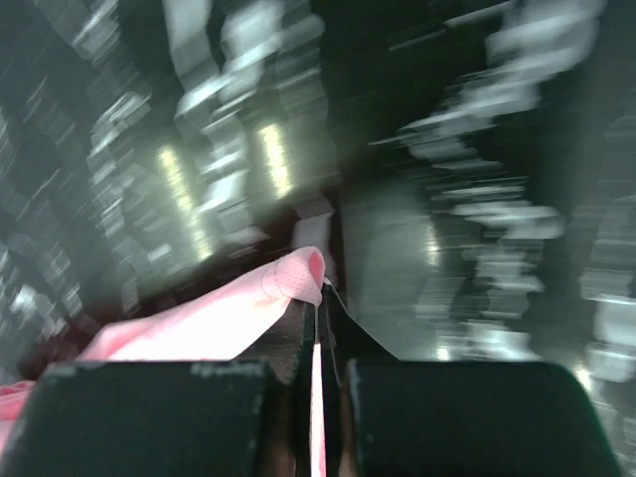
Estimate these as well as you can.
Input: When you look at this photo, can you tell me which of the two, pixel (24,362) or pixel (361,131), is positioned farther away from the camera that took it? Reply in plain English.
Output: The more distant is pixel (24,362).
Input: Pixel (602,149) closer than pixel (452,228)?
Output: yep
Input: what is distance between pixel (24,362) and pixel (392,217)
(in inches) Reply in plain English.
Output: The distance is about 13.2 inches.
Input: Need depth of pixel (588,379) from the camera. (in inches) Reply in plain English.
Output: Looks like 7.8 inches.
Input: Estimate depth: pixel (106,63). (in inches) Reply in plain English.
Output: Roughly 6.8 inches.
Input: Estimate how far from the lens pixel (392,217) is. (in inches) Reply in plain English.
Output: I'd say 7.0 inches.
